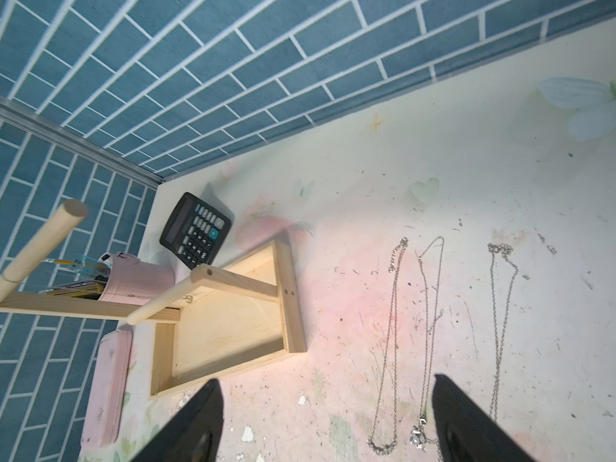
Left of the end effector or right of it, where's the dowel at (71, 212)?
Left

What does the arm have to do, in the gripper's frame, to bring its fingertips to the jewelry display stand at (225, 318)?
6.5 inches to the left / 8.8 inches down / 10.9 inches forward

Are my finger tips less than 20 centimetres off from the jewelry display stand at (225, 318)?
No

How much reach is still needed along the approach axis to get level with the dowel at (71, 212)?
6.1 inches

